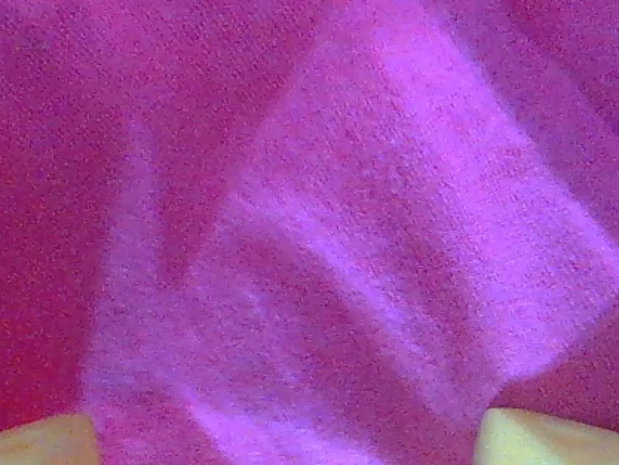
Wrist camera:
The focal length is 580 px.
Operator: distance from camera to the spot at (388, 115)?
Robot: about 8.1 centimetres
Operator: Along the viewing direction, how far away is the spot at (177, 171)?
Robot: about 8.4 centimetres
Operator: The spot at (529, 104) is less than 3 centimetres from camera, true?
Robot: no
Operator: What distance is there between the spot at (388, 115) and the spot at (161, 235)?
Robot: about 3.8 centimetres
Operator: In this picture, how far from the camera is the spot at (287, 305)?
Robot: about 8.6 centimetres
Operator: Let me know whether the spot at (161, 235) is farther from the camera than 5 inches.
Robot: no
